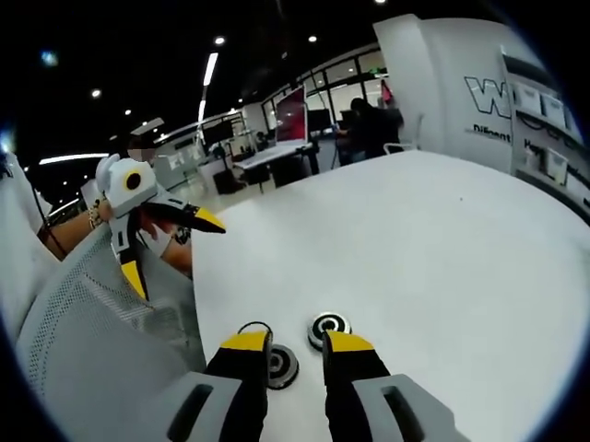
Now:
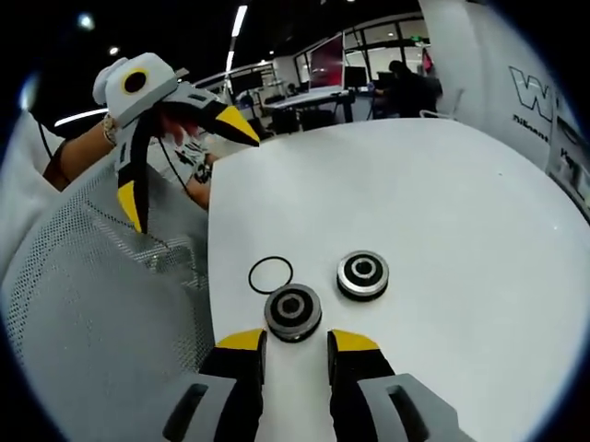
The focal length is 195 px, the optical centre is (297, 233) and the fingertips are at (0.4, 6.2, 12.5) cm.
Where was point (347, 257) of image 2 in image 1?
[315, 317]
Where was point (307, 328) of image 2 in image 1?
[287, 378]
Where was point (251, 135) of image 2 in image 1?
[224, 224]
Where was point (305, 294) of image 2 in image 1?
[283, 352]
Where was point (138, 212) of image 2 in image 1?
[143, 286]
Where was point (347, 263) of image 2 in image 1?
[314, 324]
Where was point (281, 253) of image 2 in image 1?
[261, 318]
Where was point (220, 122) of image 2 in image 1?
[197, 218]
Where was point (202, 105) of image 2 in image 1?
[181, 207]
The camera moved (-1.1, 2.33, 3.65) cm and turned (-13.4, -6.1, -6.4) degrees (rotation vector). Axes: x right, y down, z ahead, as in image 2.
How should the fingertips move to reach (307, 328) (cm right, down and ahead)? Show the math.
Match in image 1: (287, 378)
Lens distortion: too large to triangulate
Depth: about 12.1 cm
Right of the camera: about 0.7 cm
Down from the camera: about 6.4 cm
Offset = (right, down, depth) - fingertips = (0.7, 6.4, 12.1) - (0.4, 6.2, 12.5) = (0.3, 0.2, -0.4) cm
Between the fingers? yes
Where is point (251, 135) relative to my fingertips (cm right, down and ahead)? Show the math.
Match in image 1: (224, 224)
Lens distortion: too large to triangulate
Depth: about 14.3 cm
Right of the camera: about -3.8 cm
Down from the camera: about -8.1 cm
Offset = (right, down, depth) - fingertips = (-3.8, -8.1, 14.3) - (0.4, 6.2, 12.5) = (-4.2, -14.3, 1.8) cm
Between the fingers? no
